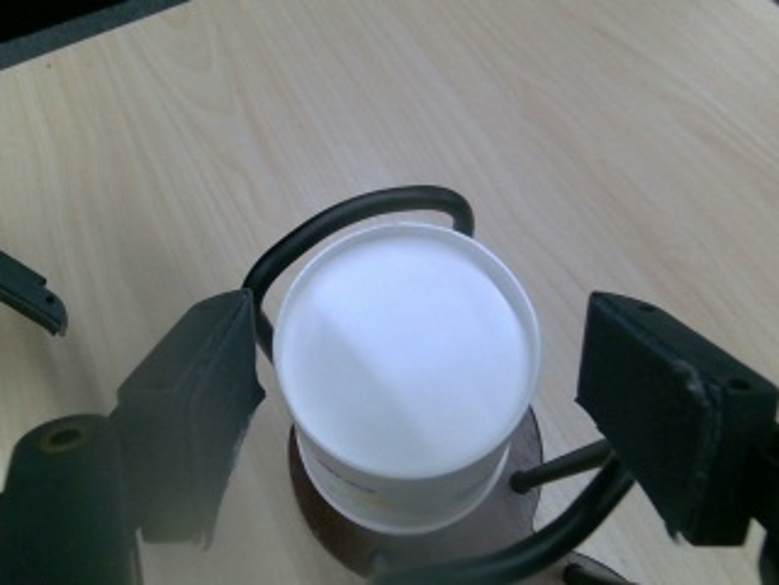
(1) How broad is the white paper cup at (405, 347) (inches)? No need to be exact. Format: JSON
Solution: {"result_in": 2}
